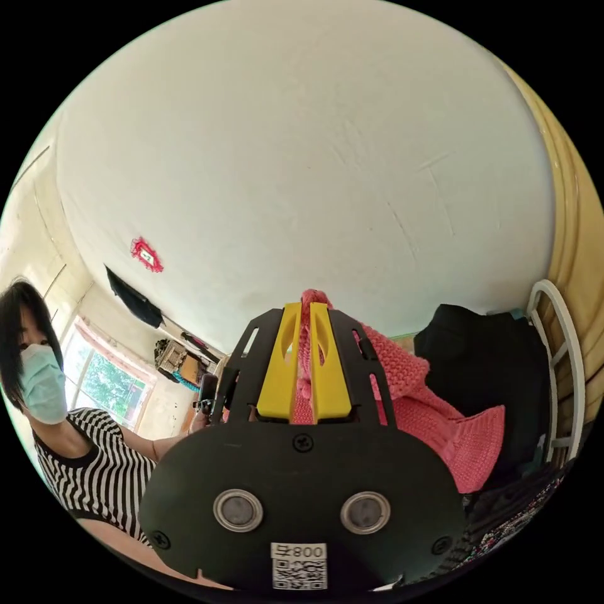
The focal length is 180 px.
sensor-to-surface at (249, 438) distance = 0.045 meters
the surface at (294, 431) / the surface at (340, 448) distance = 0.016 meters
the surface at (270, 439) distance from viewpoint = 0.046 meters
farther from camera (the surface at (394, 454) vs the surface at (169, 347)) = the surface at (169, 347)
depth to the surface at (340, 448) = 0.043 meters
